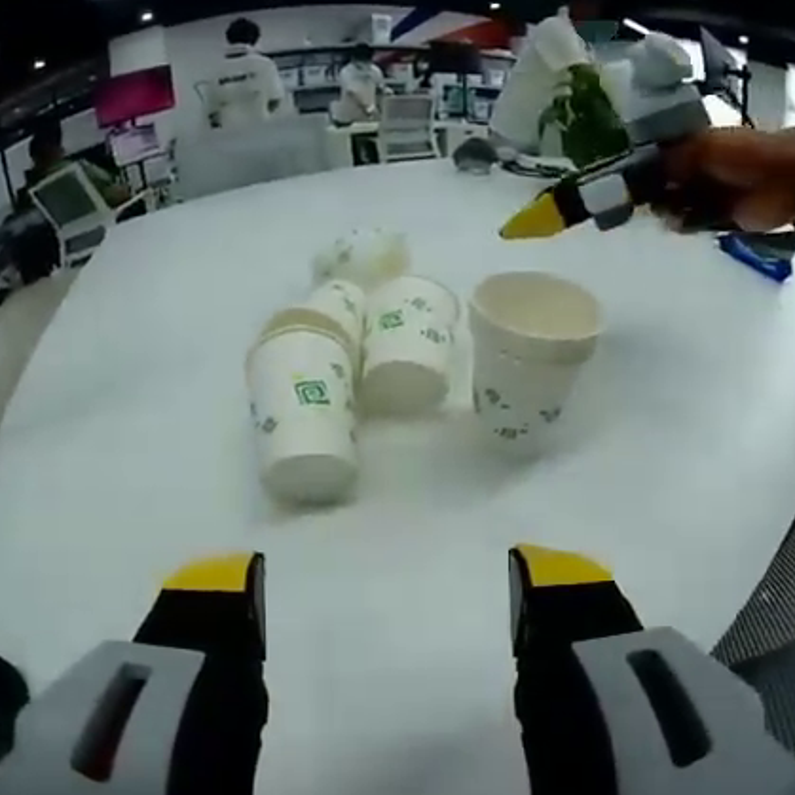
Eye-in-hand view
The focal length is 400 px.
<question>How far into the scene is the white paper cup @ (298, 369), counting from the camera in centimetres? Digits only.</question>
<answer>22.1</answer>
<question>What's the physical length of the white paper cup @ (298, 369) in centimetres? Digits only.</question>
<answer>10.3</answer>
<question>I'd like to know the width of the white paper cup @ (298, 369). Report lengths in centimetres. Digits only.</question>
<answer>5.5</answer>
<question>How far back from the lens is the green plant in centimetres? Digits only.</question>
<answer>60.4</answer>
